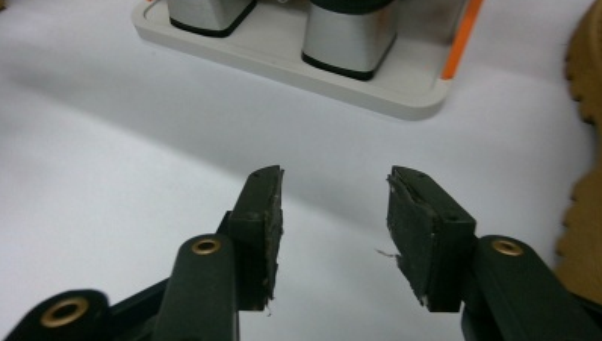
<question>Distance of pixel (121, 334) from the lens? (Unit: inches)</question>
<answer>Close to 2.4 inches.</answer>
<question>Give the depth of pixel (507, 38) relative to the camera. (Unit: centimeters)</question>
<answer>It's 23.4 centimeters away.</answer>
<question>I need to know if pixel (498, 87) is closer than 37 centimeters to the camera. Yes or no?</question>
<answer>Yes.</answer>
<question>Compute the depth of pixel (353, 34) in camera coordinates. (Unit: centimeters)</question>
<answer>Somewhere near 18.6 centimeters.</answer>
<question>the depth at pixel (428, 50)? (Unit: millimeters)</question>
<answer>Its depth is about 217 millimeters.</answer>
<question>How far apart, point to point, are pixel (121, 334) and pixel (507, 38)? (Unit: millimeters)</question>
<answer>Looks like 281 millimeters.</answer>
